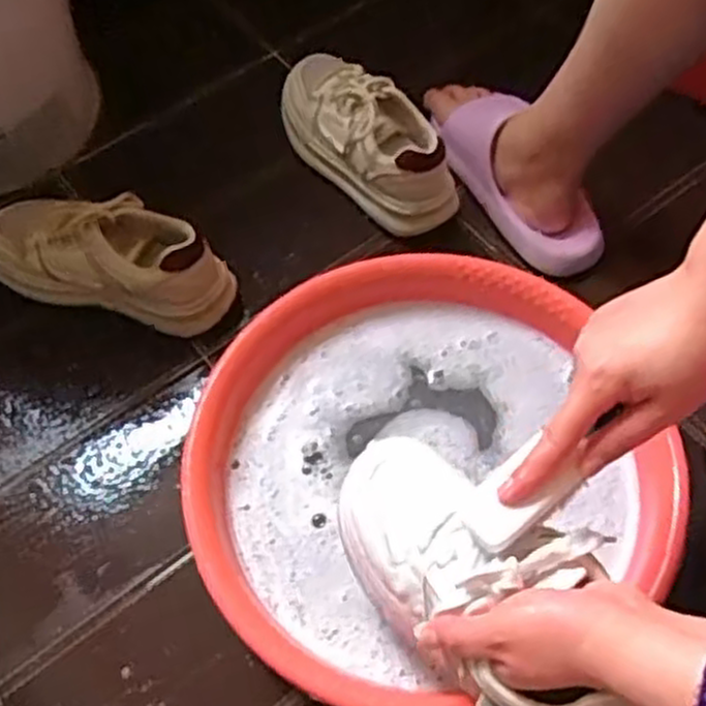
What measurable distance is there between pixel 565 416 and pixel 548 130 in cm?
39.7

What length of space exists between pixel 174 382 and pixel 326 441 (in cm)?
20.1

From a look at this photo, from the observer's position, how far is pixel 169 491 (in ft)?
2.38

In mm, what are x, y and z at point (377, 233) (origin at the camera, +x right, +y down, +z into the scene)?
(26, -127, 877)

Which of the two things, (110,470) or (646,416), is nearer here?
(646,416)

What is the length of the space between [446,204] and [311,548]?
38.8 cm

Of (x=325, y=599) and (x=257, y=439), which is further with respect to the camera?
(x=257, y=439)

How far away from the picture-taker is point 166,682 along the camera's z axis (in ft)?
2.12

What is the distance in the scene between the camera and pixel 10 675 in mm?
657

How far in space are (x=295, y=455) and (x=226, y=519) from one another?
7.3 centimetres

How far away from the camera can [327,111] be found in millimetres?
851

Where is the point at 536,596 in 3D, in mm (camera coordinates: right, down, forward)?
(97, 129, 435)

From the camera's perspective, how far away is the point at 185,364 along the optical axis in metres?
0.80

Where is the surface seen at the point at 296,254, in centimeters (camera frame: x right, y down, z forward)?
(-6.0, -10.4, 87.5)

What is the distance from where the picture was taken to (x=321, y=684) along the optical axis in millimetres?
529

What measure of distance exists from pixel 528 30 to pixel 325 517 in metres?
0.79

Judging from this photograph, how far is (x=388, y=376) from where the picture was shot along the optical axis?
68.6cm

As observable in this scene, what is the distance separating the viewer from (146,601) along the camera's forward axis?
678 millimetres

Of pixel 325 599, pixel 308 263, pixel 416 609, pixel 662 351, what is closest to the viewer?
pixel 662 351

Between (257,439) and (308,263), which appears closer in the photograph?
(257,439)

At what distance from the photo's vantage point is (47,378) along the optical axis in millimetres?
808

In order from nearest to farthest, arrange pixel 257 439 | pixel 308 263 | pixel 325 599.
pixel 325 599 → pixel 257 439 → pixel 308 263

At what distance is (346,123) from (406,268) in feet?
0.72
